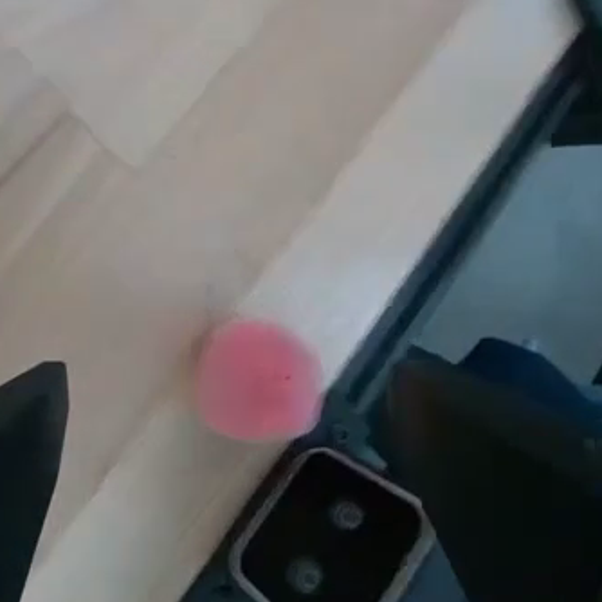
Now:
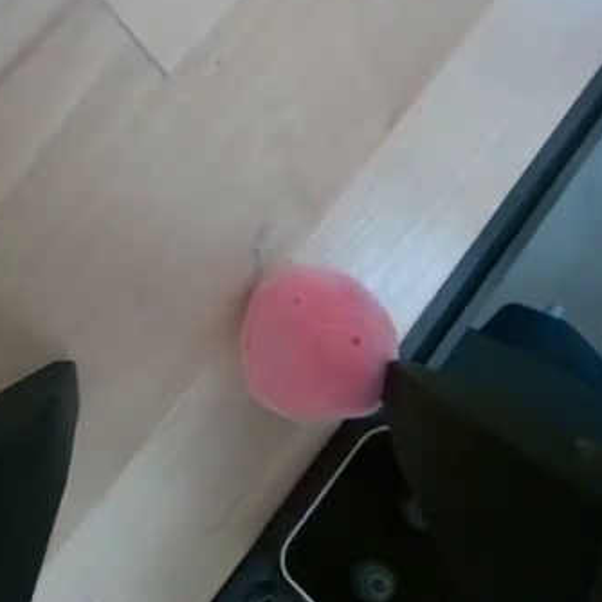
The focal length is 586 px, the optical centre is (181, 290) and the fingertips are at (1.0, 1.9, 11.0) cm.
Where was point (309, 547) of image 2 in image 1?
[258, 550]
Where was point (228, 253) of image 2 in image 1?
[185, 306]
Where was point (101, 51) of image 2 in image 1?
[79, 158]
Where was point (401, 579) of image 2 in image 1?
[326, 570]
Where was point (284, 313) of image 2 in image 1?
[230, 356]
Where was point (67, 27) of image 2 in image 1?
[53, 142]
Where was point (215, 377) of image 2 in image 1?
[177, 407]
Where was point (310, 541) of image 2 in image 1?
[259, 545]
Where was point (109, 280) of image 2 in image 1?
[89, 330]
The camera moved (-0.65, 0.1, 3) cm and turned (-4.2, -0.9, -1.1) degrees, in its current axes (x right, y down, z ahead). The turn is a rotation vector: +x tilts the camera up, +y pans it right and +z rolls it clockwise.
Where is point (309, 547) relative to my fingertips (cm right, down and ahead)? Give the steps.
Match in image 1: (258, 550)
Lens distortion: small
Without the rotation = (258, 550) rotated by (4.2, 0.9, 1.1) degrees = (261, 502)
Shift in x = 261 - 309 = -48 px
Pixels from centre = 261 - 181 = 80 px
Depth = (focal length * move right - pixels from centre * move ahead) / shift = (586 * (-0.65) - 80 * 3) / (-48) = (-380.9 - 240) / (-48) = -620.9 / (-48) = 12.9 cm
Right of the camera = (x - centre x) * depth / focal length = (309 - 181) * 12.9 / 586 = 2.8 cm
Down from the camera = (y - centre y) * depth / focal length = (547 - 290) * 12.9 / 586 = 5.7 cm
From the fingertips = (right, down, depth) - fingertips = (2.8, 5.7, 12.9) - (1.0, 1.9, 11.0) = (1.8, 3.8, 1.9) cm
Between the fingers? no
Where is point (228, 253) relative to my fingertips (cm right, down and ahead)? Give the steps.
Match in image 1: (185, 306)
Lens distortion: small
Without the rotation = (185, 306) rotated by (4.2, 0.9, 1.1) degrees = (194, 263)
Shift in x = 194 - 228 = -34 px
Pixels from centre = 194 - 181 = 13 px
Depth = (focal length * move right - pixels from centre * move ahead) / shift = (586 * (-0.65) - 13 * 3) / (-34) = (-380.9 - 39) / (-34) = -419.9 / (-34) = 12.3 cm
Right of the camera = (x - centre x) * depth / focal length = (228 - 181) * 12.3 / 586 = 1.0 cm
Down from the camera = (y - centre y) * depth / focal length = (253 - 290) * 12.3 / 586 = -0.8 cm
From the fingertips = (right, down, depth) - fingertips = (1.0, -0.8, 12.3) - (1.0, 1.9, 11.0) = (0.0, -2.7, 1.3) cm
Between the fingers? no
